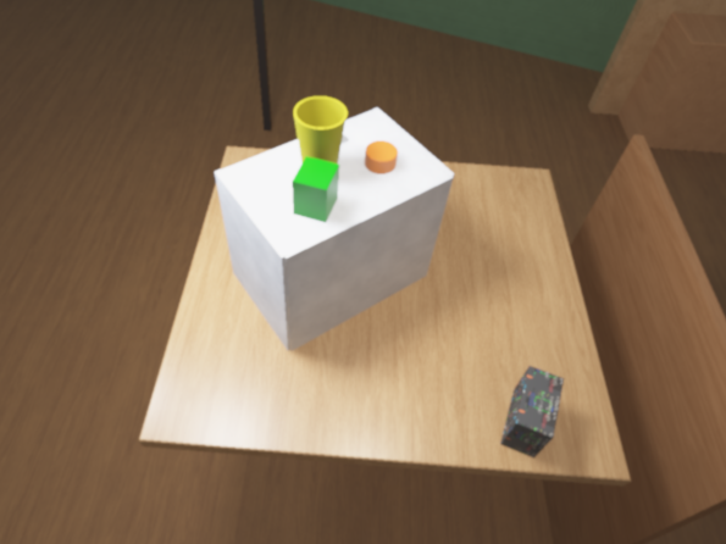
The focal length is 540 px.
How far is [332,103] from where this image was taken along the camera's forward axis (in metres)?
0.787

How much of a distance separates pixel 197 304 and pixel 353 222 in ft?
1.231

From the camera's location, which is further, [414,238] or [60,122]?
[60,122]

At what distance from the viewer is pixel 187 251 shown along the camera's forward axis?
1.996m

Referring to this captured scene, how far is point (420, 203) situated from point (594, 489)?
859mm

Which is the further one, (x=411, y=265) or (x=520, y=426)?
(x=411, y=265)

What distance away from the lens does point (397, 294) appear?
1.035m

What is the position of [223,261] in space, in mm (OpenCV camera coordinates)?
(-273, -20, 1051)

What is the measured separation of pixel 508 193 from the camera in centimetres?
122.8

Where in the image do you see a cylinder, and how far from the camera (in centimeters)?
[381,156], 83.9 centimeters

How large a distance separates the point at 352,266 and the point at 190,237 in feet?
4.403

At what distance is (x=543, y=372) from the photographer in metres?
0.857

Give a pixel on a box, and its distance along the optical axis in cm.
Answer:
(532, 412), 81.5 cm

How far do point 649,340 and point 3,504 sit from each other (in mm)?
1638

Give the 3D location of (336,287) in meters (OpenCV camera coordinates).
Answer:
(-0.044, 0.025, 0.882)

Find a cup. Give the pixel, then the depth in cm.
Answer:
(320, 138), 75.6 cm

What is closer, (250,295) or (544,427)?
(544,427)

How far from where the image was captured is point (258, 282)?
90.7 centimetres

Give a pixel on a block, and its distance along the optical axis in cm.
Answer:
[315,189], 73.6 cm

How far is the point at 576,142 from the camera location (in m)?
2.558

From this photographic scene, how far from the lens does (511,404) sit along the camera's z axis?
896mm
